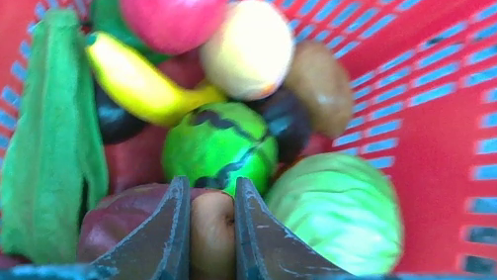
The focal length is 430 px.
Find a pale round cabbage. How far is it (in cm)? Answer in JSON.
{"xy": [331, 198], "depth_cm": 24.2}
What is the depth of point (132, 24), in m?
0.30
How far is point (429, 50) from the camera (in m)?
0.31
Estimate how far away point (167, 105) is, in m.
0.31
